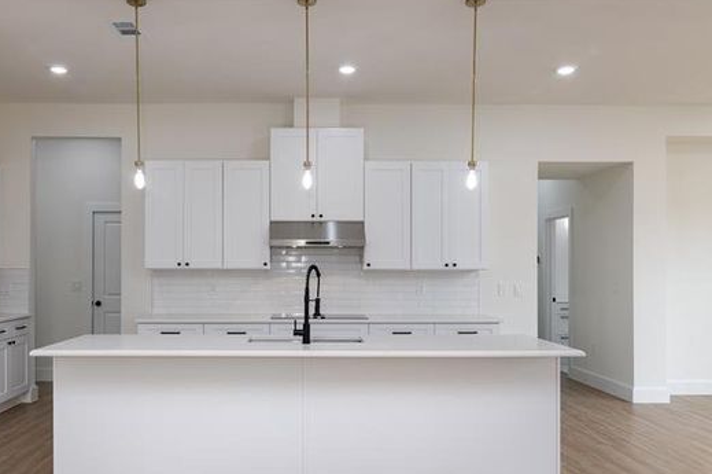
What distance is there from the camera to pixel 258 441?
3315 mm

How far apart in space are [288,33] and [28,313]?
3835mm

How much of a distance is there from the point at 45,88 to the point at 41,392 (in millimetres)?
3221

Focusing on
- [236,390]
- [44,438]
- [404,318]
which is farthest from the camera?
[404,318]

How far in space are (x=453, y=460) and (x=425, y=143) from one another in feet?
11.5

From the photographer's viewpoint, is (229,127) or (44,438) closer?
(44,438)

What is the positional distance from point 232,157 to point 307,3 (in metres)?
2.53

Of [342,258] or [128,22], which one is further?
[342,258]

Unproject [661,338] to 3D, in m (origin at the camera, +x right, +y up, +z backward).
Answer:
(3.10, -1.06, -6.17)

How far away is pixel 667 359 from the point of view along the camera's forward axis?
6.46 metres

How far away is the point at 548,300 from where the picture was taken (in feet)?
26.6

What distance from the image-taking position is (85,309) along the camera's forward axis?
6.58 m

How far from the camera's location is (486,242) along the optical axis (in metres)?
5.72

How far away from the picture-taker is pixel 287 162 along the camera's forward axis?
5.43 meters

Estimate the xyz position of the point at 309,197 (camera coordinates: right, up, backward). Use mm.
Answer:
(-470, 371, -5447)

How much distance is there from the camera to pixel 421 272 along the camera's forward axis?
5.98 m

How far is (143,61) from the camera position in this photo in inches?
177

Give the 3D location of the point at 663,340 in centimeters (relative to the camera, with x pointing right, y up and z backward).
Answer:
(312, -108, -618)

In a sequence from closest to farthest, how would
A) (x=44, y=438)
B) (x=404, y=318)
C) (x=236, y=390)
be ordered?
(x=236, y=390)
(x=44, y=438)
(x=404, y=318)

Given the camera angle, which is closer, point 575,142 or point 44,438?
point 44,438

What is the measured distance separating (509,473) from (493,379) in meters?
0.57

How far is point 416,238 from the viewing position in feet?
18.4

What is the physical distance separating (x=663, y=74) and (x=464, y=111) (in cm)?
174
